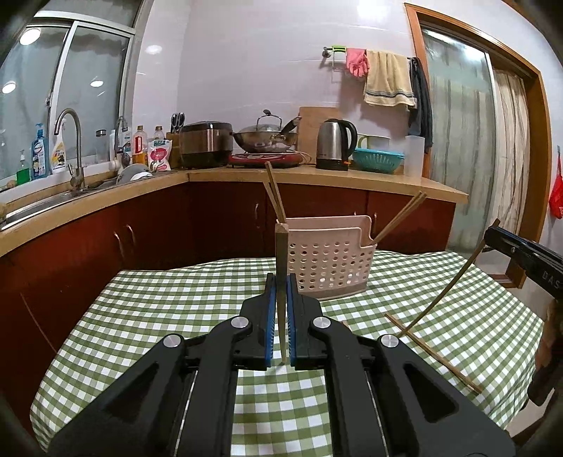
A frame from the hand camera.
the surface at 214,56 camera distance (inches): 45
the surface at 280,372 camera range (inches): 9
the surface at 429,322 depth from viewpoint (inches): 12
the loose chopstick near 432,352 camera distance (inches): 9
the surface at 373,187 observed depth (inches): 26
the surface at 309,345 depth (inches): 3
